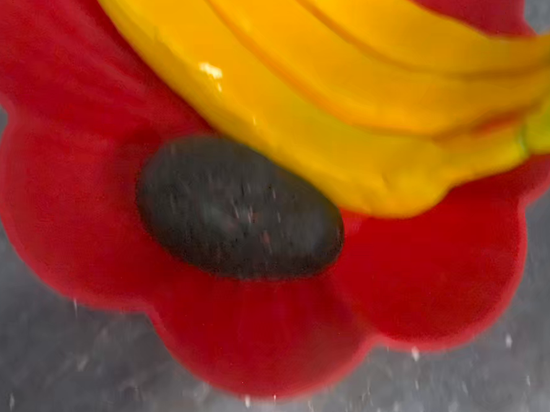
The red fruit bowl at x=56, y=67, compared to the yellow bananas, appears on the left side in the image.
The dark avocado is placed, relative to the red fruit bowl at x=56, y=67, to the right in this shot.
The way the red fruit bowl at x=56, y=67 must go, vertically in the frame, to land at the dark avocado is down.
